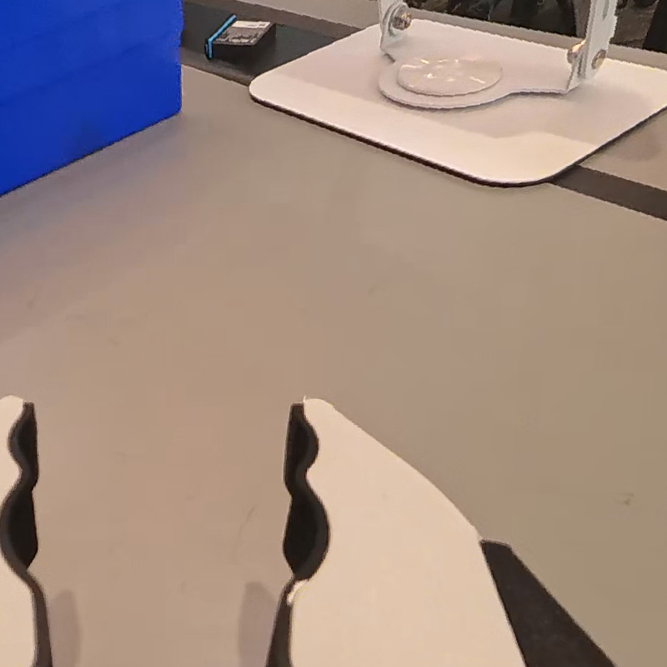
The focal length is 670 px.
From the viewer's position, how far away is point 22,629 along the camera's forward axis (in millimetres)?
66

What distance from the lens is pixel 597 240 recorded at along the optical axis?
364 mm

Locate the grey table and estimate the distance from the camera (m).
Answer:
(232, 304), 0.320 m

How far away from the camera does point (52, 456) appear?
9.54 inches

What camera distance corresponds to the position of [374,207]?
387 millimetres

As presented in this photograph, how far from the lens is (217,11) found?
0.652m

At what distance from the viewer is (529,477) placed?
24.8 cm

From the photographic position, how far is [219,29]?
0.570 metres

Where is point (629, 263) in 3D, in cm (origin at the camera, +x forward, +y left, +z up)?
(34.7, -12.2, 2.5)

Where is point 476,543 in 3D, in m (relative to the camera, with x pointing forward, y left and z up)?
(0.095, -0.018, -0.029)

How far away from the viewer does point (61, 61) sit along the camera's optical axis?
0.390 metres

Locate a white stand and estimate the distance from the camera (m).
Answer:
(466, 105), 0.462 m
